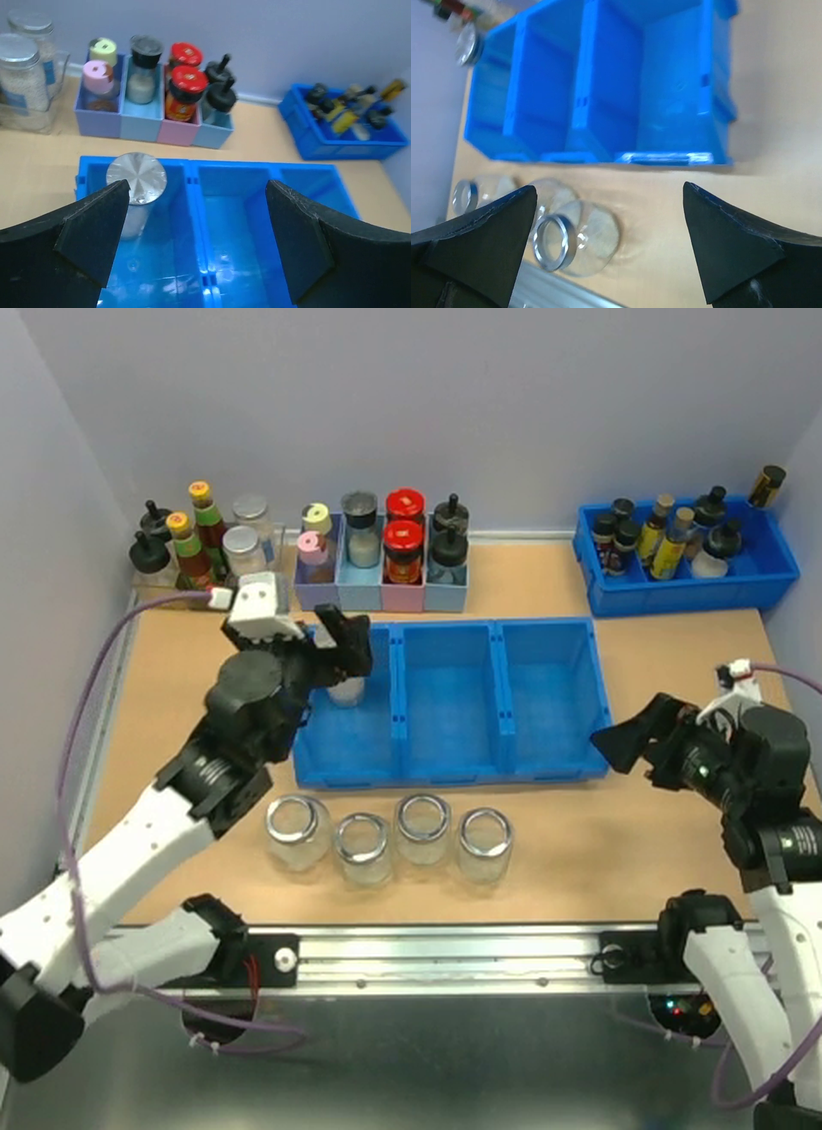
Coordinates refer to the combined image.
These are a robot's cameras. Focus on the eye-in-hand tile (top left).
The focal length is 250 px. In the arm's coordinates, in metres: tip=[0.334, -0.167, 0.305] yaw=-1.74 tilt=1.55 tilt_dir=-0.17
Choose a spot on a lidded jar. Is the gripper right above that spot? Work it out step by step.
Lidded jar: pixel (136, 179)
Going straight down, the gripper lands at: (136, 283)
Error right in the image ≈ -0.032 m
Error up in the image ≈ 0.077 m
Image right, in the arm's axes = (cos(yaw), sin(yaw)) = (cos(-1.74), sin(-1.74)) = (-0.168, -0.986)
Image up, in the arm's axes = (-sin(yaw), cos(yaw)) = (0.986, -0.168)
Move = error right × image right + error up × image up = -0.032 × (-0.168, -0.986) + 0.077 × (0.986, -0.168) = (0.081, 0.019) m
Goal = tip + move = (0.334, -0.167) + (0.081, 0.019) = (0.415, -0.148) m
Length of the move = √(0.081² + 0.019²) = 0.083 m
Lined up (within 0.02 m)? 0.083 ≥ 0.02, so no
